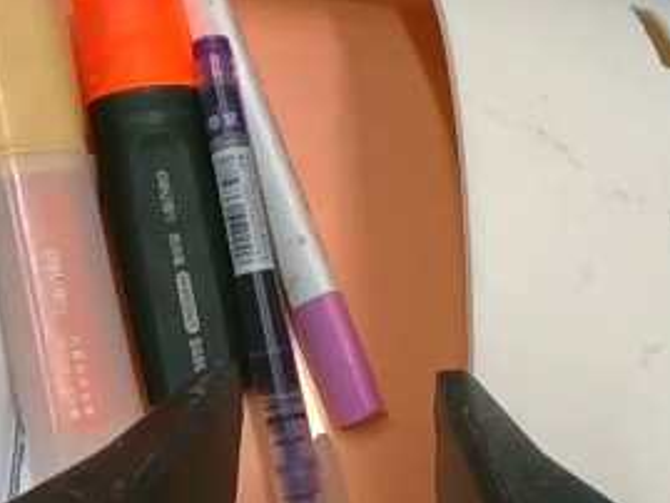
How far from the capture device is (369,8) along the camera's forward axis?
0.26 metres

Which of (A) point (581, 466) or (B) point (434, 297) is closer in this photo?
(A) point (581, 466)

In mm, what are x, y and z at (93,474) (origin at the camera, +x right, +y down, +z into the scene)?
(-25, 23, 101)

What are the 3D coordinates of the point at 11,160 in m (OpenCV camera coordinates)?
(-0.068, -0.019, 0.208)

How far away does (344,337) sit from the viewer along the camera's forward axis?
228mm

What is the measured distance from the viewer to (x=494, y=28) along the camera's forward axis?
0.20m

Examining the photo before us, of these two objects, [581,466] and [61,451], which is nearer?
[581,466]

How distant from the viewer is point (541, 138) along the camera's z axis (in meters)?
0.19

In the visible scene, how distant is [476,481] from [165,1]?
0.17m

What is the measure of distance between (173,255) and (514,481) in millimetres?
139

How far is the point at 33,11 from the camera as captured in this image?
21.8 centimetres

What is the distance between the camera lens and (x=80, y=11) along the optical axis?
23.5 cm

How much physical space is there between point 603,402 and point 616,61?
0.07 metres

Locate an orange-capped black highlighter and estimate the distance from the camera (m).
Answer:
[150,175], 0.226 m

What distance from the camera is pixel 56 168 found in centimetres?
21.0

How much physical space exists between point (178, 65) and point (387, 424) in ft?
0.32

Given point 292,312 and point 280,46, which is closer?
point 292,312

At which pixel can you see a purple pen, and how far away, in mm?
[265,287], 224 mm

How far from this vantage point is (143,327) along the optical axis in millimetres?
218
